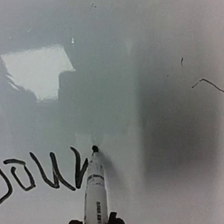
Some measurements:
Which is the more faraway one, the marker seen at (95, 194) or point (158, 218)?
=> point (158, 218)
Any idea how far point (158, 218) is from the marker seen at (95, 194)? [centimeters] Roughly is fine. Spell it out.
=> nine centimetres
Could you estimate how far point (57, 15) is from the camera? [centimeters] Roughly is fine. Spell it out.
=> twelve centimetres
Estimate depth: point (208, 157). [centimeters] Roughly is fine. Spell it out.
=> sixteen centimetres
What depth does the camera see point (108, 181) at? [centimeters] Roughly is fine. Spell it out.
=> sixteen centimetres
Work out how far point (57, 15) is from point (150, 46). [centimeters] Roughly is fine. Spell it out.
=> five centimetres
